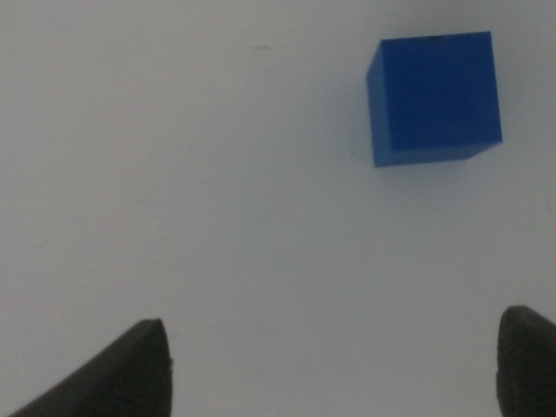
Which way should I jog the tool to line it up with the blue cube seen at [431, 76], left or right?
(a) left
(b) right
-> b
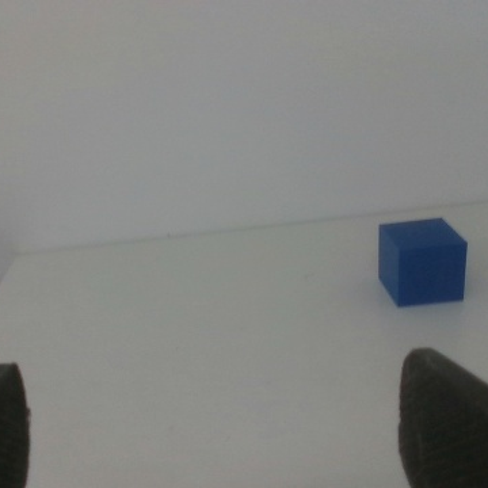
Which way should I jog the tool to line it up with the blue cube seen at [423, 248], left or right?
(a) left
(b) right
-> b
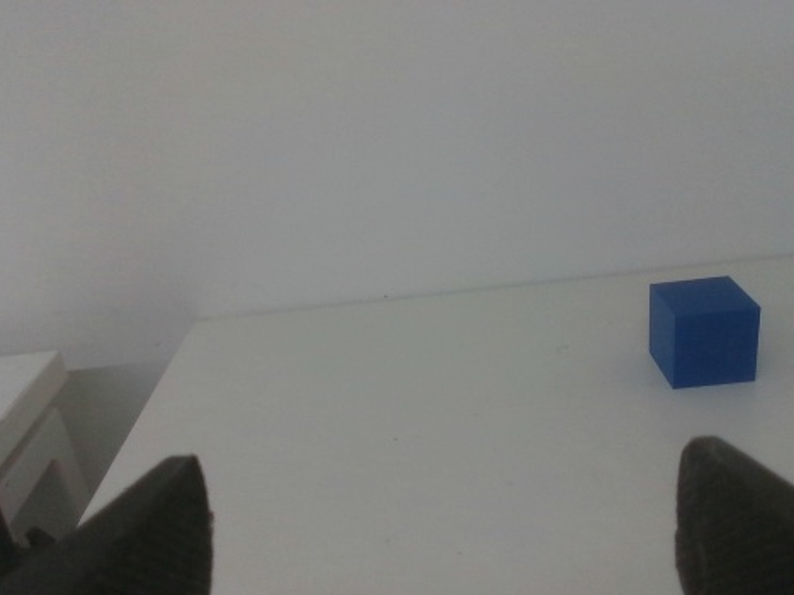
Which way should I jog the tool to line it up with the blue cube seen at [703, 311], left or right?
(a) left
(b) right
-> b
